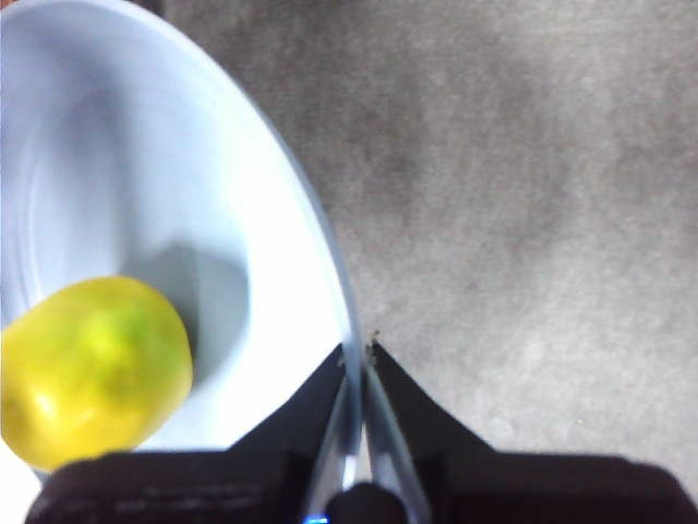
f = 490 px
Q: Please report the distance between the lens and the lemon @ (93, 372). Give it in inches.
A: 5.7
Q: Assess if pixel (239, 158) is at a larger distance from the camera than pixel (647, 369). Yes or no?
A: no
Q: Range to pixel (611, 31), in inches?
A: 6.5
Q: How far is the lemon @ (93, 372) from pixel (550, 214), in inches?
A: 6.3
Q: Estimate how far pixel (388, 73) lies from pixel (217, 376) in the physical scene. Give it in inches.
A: 5.4
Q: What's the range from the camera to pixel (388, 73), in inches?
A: 8.0
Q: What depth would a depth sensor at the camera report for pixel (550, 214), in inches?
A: 7.1
